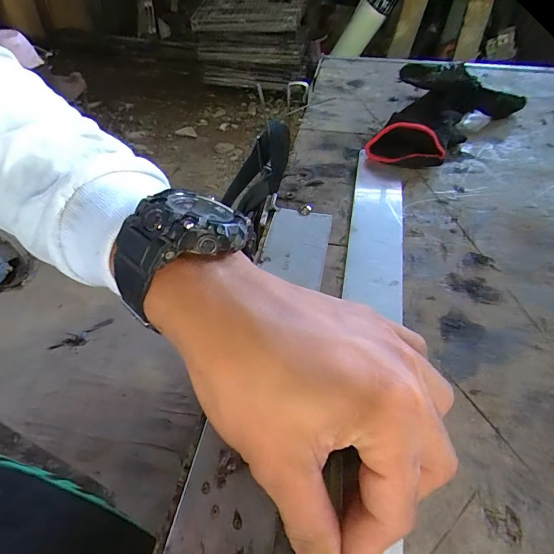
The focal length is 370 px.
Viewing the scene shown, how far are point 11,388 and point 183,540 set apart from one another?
3.669ft

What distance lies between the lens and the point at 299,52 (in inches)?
84.33

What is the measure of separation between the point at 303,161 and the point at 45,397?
1018 millimetres

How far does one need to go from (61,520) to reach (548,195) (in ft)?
1.546

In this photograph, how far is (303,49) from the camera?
2.136 m

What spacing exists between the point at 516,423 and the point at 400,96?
395mm

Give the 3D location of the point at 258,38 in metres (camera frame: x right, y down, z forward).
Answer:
(-0.119, -1.509, 2.330)

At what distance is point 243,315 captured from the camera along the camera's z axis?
0.449 ft

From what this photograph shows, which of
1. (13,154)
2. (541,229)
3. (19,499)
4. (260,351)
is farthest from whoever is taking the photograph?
(541,229)

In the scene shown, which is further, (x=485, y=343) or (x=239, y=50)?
(x=239, y=50)

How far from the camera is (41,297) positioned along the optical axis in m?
1.205

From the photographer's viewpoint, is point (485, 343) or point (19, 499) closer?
point (485, 343)

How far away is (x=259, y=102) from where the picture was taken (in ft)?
7.497

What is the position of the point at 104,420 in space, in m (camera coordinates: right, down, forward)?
(-0.446, 0.372, 0.953)

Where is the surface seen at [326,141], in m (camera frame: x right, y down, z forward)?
(0.053, -0.144, 0.389)

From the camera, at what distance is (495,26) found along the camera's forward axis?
7.157 feet

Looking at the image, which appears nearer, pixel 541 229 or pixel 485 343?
pixel 485 343

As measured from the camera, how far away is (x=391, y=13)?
7.116 feet

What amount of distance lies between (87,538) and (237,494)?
172 mm

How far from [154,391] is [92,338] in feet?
0.867

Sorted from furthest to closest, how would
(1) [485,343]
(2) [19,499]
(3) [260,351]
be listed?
(2) [19,499], (1) [485,343], (3) [260,351]

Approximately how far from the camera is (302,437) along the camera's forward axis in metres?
0.130

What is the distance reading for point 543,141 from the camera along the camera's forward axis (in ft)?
1.267
